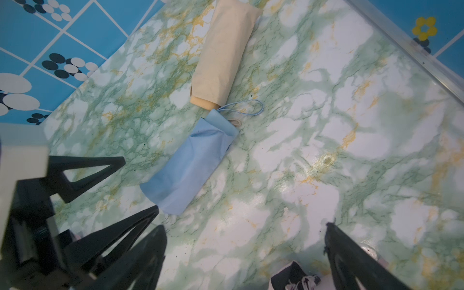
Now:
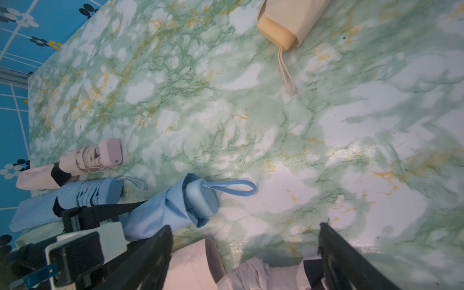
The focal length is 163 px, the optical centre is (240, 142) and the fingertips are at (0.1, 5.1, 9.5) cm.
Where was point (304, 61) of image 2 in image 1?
[230, 116]
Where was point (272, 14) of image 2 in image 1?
[197, 93]
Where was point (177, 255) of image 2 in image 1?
out of view
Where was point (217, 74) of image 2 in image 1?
[169, 143]
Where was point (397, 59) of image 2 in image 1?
[286, 101]
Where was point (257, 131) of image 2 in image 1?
[211, 179]
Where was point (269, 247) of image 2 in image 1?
[247, 282]
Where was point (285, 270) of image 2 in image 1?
out of view
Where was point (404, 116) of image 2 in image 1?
[303, 135]
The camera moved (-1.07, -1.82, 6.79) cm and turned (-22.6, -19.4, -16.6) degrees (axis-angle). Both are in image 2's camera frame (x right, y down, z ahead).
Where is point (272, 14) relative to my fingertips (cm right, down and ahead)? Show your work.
Same point in image 1: (197, 93)
Lens distortion: small, but non-square pixels can throw off triangulation
Depth by eye ≈ 19.0 cm
Right of the camera ≈ 3.7 cm
Down from the camera ≈ -14.0 cm
From the fingertips = (right, down, depth) − fingertips = (3.7, -14.0, 19.0) − (0.1, 5.1, 9.5) = (3.6, -19.1, 9.5) cm
Would closing now pinch that exact spot? no
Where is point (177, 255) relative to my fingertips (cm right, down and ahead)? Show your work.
Same point in image 1: out of view, so can't triangulate
Depth by eye ≈ 23.2 cm
Right of the camera ≈ -9.1 cm
Down from the camera ≈ 15.1 cm
From the fingertips = (right, down, depth) − fingertips = (-9.1, 15.1, 23.2) − (0.1, 5.1, 9.5) = (-9.2, 10.0, 13.7) cm
Would closing now pinch that exact spot? no
